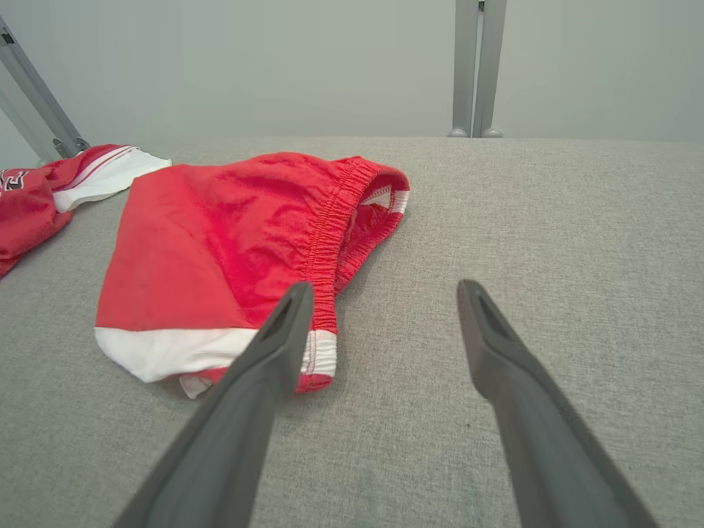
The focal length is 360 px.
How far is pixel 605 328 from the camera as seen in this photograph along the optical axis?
8.28 inches

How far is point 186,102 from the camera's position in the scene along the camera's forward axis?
811 millimetres

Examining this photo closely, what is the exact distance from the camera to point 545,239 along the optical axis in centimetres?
26.6

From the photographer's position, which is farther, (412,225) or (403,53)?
(403,53)

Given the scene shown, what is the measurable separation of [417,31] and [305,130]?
30.0cm

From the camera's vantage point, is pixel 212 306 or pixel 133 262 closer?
pixel 212 306

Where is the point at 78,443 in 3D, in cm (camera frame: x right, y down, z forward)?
(-16.9, 11.1, 22.6)

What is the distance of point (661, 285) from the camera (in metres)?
0.23

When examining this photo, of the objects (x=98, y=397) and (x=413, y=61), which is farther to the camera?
(x=413, y=61)

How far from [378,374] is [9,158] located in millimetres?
1012

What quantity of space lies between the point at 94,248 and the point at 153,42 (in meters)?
0.60

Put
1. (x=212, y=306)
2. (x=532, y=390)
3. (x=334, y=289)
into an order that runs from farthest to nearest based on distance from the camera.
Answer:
(x=334, y=289) > (x=212, y=306) > (x=532, y=390)

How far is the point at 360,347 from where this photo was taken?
229mm

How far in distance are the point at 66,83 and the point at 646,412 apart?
3.900ft

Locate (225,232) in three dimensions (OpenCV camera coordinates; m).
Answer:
(-0.087, -0.022, 0.253)

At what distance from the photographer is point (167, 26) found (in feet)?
2.30

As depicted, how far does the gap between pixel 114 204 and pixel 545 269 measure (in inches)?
16.91

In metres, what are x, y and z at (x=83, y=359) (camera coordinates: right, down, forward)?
(-0.192, 0.069, 0.264)

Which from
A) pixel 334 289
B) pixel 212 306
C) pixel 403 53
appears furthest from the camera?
pixel 403 53

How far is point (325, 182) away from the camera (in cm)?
23.6

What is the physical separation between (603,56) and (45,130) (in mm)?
1180

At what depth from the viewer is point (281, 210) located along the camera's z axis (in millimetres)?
238

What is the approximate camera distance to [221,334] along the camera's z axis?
19.8 cm
